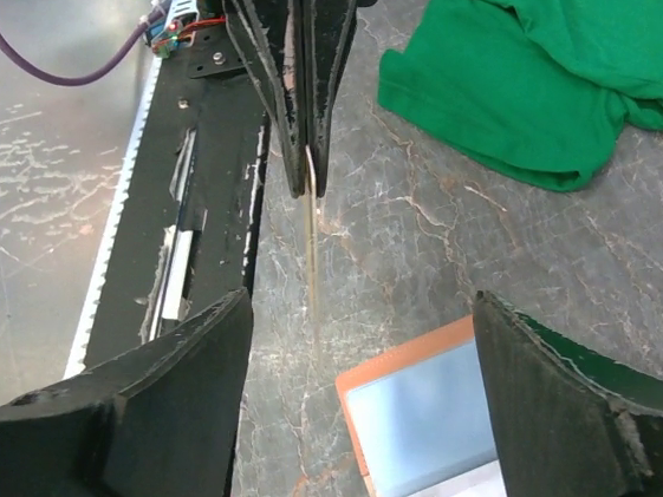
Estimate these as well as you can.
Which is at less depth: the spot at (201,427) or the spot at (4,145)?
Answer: the spot at (201,427)
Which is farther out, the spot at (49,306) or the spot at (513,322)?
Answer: the spot at (49,306)
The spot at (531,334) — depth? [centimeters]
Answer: roughly 10.4 cm
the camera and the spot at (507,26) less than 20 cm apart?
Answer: no
